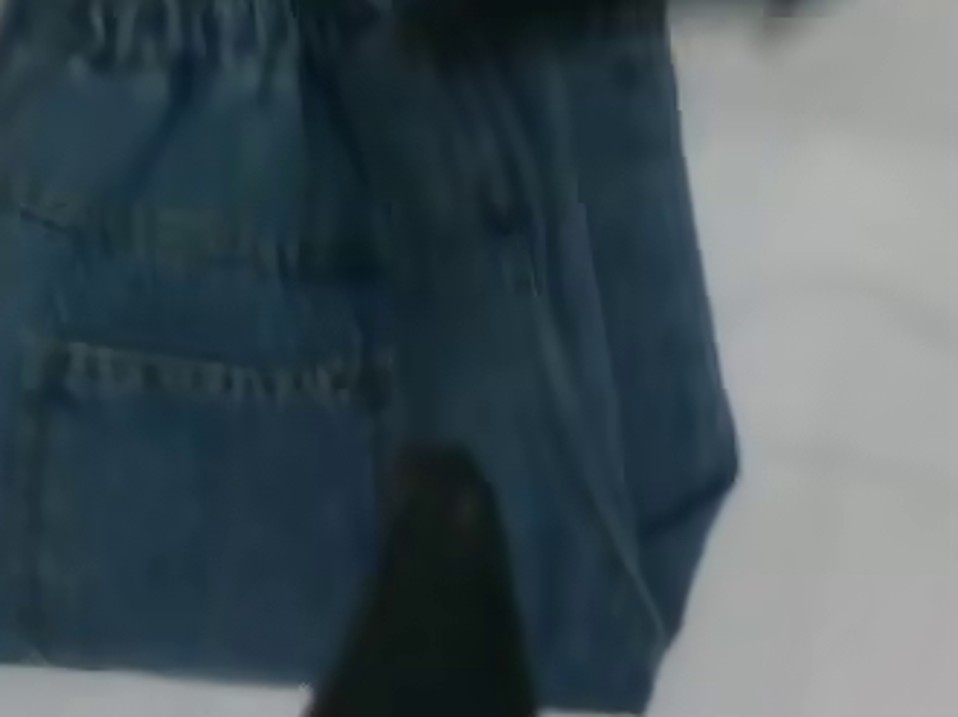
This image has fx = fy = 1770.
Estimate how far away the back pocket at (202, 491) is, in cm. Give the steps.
Actual size ≈ 9.3 cm
Opposite edges: (192, 672), (211, 359)
Size in pixels = √((211 − 192)² + (672 − 359)²) = 314 px
Distance = focal length × actual size / size in pixels = 1770 × 9.3 / 314 = 52.4 cm
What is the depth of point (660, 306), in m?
0.56
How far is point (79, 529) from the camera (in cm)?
53.5
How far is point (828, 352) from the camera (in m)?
0.60
